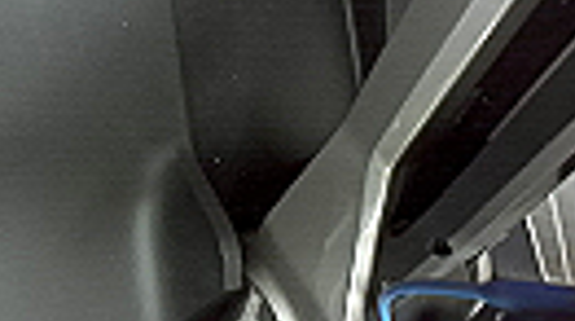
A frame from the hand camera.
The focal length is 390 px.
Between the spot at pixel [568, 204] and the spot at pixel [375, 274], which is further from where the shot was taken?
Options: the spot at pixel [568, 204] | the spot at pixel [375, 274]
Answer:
the spot at pixel [568, 204]
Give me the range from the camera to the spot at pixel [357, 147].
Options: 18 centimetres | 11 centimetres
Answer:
18 centimetres
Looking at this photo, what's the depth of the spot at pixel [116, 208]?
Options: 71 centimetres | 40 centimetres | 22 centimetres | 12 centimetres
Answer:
22 centimetres
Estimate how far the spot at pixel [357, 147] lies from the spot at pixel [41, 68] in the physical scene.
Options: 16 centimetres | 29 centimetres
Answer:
16 centimetres
